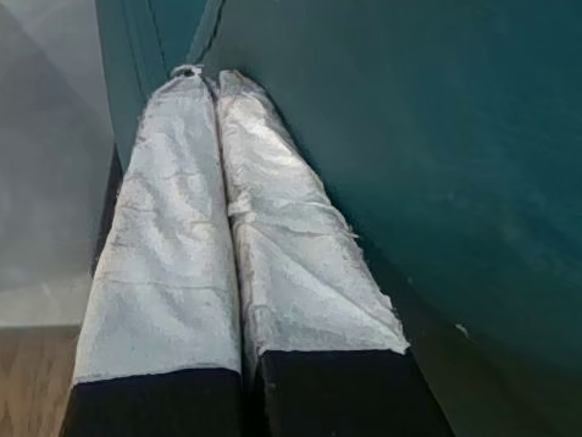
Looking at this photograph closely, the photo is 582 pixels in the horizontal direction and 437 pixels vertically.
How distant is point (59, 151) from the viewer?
983 mm

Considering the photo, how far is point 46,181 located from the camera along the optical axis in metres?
0.95

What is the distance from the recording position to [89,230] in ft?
3.04

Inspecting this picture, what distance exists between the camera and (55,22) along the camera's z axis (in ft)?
3.63

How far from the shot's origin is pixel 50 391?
0.82m
